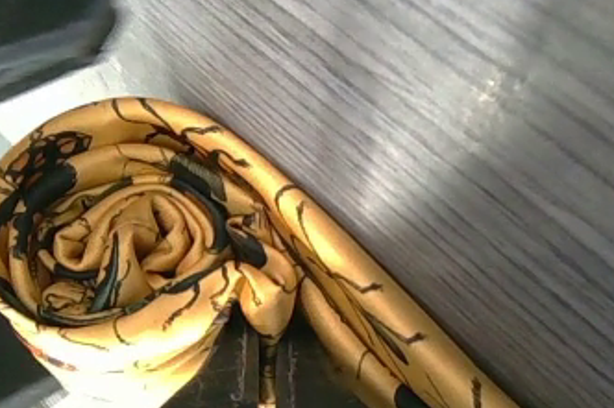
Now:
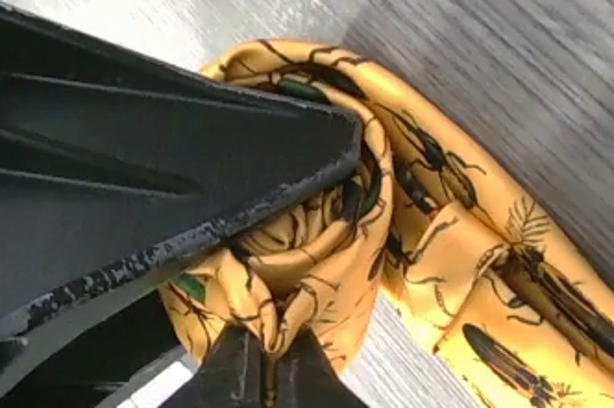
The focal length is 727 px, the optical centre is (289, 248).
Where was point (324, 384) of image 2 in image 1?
on the gripper
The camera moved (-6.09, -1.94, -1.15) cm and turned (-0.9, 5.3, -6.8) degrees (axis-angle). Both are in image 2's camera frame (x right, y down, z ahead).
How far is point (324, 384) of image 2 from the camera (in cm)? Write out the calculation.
Match in image 1: it moves with the camera, so can't triangulate
Estimated depth ≈ 10.3 cm
